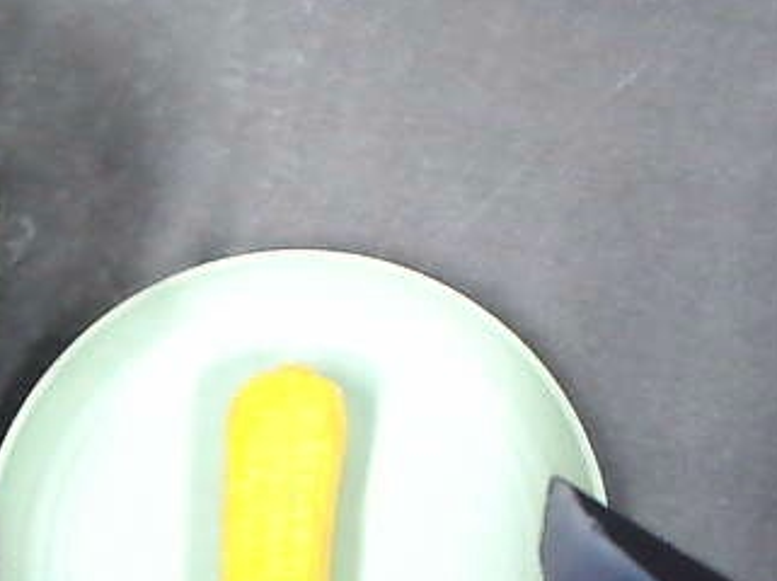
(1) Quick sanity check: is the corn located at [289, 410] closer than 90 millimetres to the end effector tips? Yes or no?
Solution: No.
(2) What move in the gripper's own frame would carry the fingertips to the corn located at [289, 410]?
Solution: Right: 7 millimetres, down: 88 millimetres and forward: 196 millimetres.
